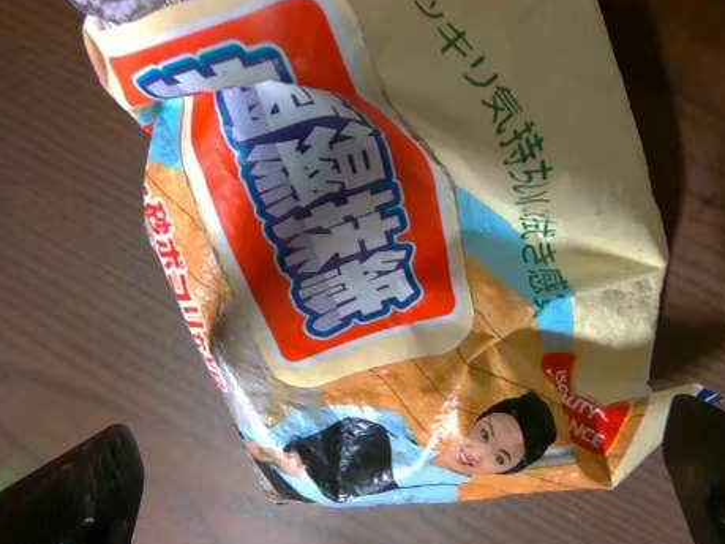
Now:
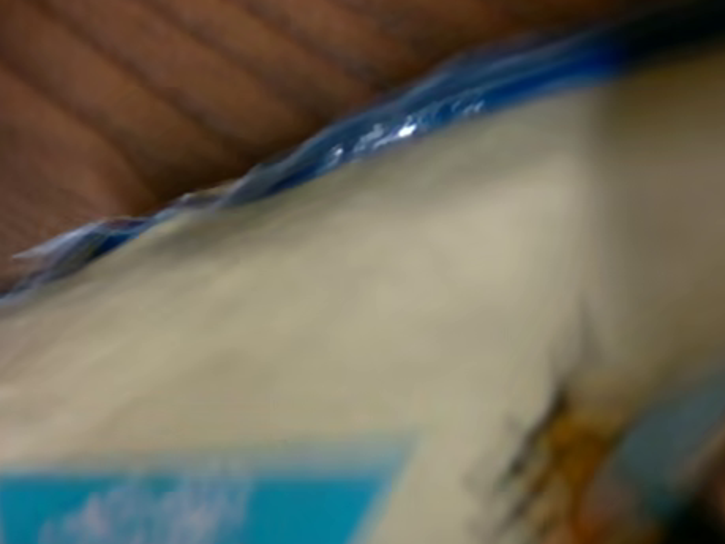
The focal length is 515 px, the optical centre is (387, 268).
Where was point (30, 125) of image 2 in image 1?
out of view
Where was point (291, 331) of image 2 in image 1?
out of view
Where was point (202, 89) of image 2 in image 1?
out of view
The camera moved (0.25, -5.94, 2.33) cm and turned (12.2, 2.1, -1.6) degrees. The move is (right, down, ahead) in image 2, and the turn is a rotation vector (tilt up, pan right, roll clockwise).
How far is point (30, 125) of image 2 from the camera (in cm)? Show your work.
Match in image 1: out of view, so can't triangulate
Depth by eye ≈ 11.4 cm
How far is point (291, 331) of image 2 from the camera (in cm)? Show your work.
Match in image 1: out of view, so can't triangulate
Depth by eye ≈ 10.8 cm
